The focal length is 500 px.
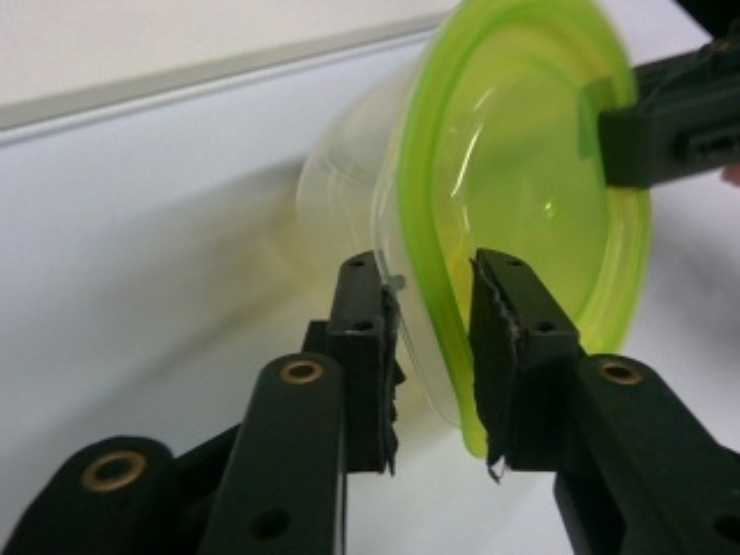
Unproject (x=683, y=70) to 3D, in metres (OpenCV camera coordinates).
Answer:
(0.092, -0.061, 0.143)

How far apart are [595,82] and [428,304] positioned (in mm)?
81

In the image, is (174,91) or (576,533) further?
(174,91)

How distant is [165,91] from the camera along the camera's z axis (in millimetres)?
178

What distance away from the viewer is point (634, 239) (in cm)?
15.4

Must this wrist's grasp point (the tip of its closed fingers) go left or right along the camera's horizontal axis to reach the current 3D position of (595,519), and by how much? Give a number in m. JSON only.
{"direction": "right", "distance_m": 0.017}

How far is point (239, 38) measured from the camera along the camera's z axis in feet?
0.62

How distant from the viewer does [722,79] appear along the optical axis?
0.452 feet

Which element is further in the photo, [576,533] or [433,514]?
[433,514]

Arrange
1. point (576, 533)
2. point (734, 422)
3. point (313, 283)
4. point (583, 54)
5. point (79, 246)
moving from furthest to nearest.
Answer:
1. point (734, 422)
2. point (313, 283)
3. point (79, 246)
4. point (583, 54)
5. point (576, 533)

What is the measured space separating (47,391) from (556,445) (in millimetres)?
120

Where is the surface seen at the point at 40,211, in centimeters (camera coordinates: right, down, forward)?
(-9.5, -1.9, 14.7)

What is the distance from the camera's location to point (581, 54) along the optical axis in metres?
0.13

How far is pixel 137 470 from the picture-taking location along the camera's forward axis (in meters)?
0.06

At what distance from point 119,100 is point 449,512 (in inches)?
6.62

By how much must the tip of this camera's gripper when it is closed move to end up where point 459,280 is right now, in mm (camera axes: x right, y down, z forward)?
(8, -7, 3)

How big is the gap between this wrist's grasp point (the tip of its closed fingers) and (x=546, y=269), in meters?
0.05

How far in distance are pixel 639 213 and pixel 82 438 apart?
167 mm

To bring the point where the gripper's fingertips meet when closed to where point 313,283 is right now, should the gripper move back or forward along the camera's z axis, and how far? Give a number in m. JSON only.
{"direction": "forward", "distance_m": 0.054}

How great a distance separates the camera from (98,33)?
0.17 metres

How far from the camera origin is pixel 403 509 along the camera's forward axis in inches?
5.61

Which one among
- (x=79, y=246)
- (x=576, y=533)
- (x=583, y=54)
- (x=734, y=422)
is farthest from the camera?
(x=734, y=422)

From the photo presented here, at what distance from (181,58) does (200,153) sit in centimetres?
3.3

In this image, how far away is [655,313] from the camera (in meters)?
0.22

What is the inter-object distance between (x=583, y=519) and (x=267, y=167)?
0.15 m

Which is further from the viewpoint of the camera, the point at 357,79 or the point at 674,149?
the point at 357,79

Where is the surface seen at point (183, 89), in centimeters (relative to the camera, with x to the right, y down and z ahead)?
(-6.6, -6.8, 18.1)
